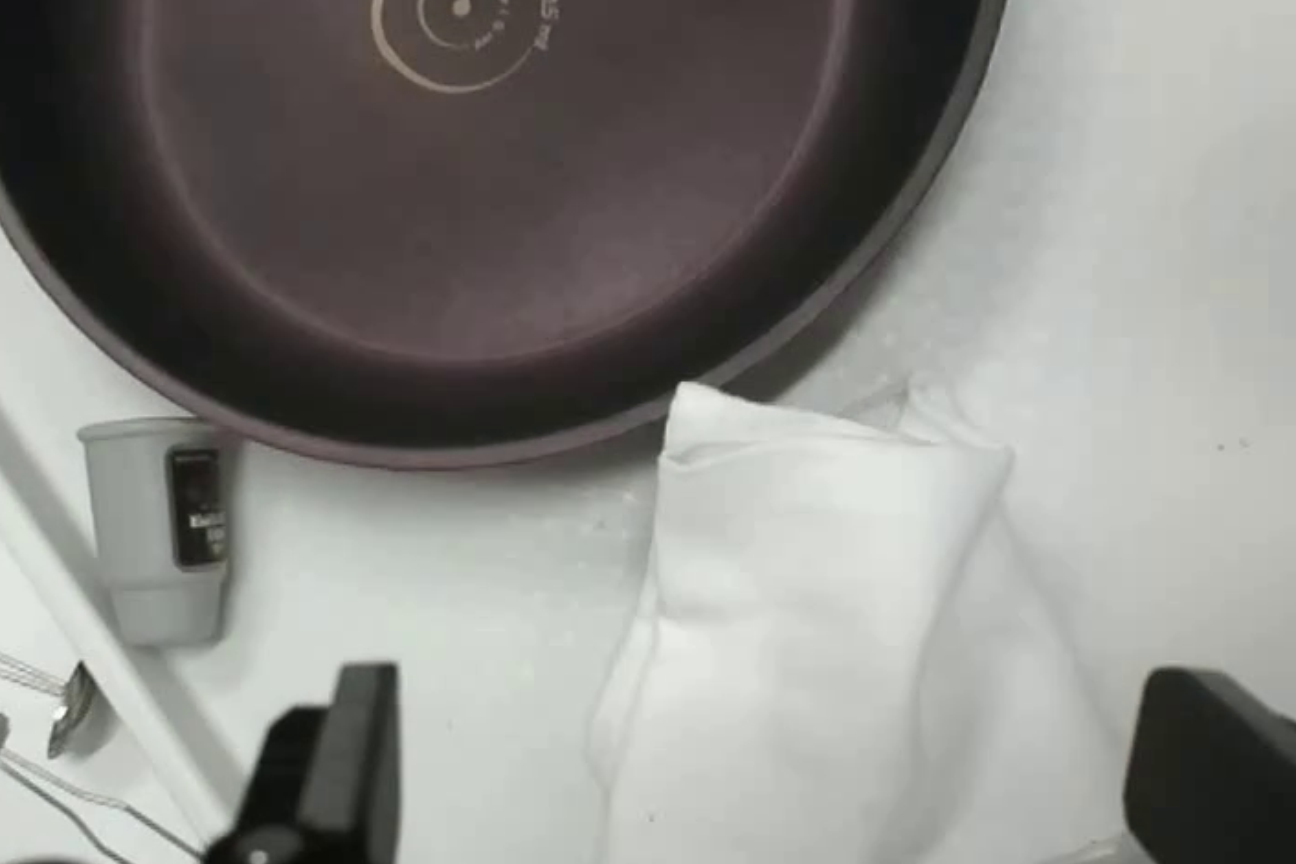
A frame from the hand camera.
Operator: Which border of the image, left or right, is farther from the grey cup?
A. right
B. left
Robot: A
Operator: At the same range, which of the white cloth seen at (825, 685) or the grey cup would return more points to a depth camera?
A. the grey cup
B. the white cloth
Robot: B
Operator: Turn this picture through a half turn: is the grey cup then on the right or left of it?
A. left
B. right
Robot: B
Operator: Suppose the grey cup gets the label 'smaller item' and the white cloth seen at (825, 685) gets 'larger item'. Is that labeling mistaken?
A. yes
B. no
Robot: B
